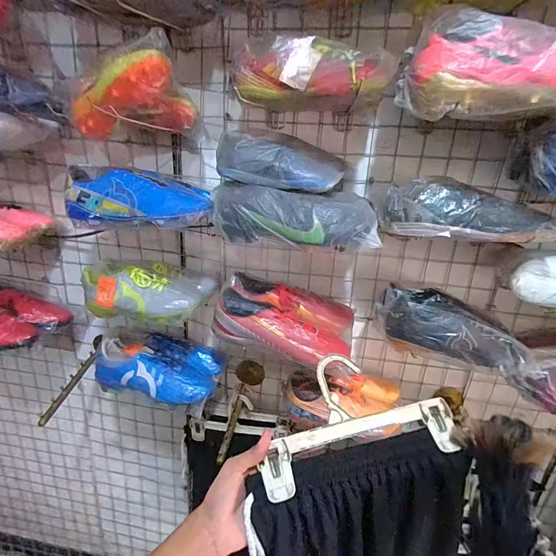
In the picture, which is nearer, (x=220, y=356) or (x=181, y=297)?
(x=181, y=297)

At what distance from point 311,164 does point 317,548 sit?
52.5 cm

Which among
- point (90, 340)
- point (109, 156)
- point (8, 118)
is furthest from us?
point (90, 340)

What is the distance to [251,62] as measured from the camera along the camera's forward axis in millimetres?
471

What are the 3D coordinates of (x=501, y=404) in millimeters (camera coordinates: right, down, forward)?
(536, 304, 782)

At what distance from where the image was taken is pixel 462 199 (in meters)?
0.506

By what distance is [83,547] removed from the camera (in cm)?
121.6

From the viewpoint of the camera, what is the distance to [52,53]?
65.9cm

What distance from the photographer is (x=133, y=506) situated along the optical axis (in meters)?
1.113

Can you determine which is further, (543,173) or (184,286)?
(184,286)

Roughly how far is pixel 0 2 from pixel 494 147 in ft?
3.091

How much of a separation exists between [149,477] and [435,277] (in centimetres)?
105.1

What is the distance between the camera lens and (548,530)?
34.99 inches

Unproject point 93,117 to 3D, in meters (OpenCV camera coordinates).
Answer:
(-0.323, -0.282, 0.572)

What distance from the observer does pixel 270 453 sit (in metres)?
0.384

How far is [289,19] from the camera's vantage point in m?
0.581

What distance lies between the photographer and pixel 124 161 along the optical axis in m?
0.727

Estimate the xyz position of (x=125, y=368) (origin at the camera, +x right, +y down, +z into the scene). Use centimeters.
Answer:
(-32.2, 19.2, 69.0)

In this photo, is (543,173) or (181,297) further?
(181,297)

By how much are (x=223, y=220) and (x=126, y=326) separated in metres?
0.470

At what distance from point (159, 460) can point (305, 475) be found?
845 millimetres

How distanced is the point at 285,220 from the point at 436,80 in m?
0.285

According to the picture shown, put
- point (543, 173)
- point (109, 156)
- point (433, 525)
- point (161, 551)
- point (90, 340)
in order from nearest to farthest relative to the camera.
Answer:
point (161, 551), point (433, 525), point (543, 173), point (109, 156), point (90, 340)
